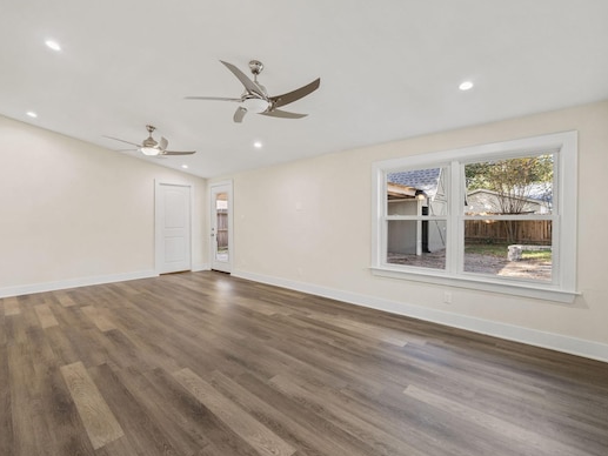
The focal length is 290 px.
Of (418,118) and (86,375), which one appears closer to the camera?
(86,375)

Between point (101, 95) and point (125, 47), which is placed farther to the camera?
point (101, 95)

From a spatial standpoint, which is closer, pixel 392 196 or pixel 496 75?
pixel 496 75

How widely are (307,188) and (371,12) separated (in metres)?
3.17

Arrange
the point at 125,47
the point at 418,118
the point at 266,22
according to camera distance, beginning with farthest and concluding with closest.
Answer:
the point at 418,118 → the point at 125,47 → the point at 266,22

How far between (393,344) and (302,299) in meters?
1.89

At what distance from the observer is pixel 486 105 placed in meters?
2.78

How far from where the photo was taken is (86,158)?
17.6 feet

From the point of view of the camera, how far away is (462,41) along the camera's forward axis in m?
2.00

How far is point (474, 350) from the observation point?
2.81 metres

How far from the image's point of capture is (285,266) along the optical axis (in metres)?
5.37

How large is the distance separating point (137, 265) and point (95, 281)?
0.78 metres

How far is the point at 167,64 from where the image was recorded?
106 inches

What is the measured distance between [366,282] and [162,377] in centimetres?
282

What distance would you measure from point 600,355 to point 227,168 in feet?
19.7

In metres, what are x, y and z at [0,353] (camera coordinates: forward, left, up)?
(2.66, 2.86, -1.18)

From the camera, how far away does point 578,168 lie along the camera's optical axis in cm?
268

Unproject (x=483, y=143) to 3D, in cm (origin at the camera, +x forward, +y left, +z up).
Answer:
(319, -197, 93)

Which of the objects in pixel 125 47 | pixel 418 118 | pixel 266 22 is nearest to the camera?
pixel 266 22

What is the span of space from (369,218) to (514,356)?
217 centimetres

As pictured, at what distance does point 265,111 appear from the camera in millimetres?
2683

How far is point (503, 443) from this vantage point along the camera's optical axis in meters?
1.67

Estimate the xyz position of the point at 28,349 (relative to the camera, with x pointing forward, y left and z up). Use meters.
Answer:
(2.73, 2.66, -1.17)
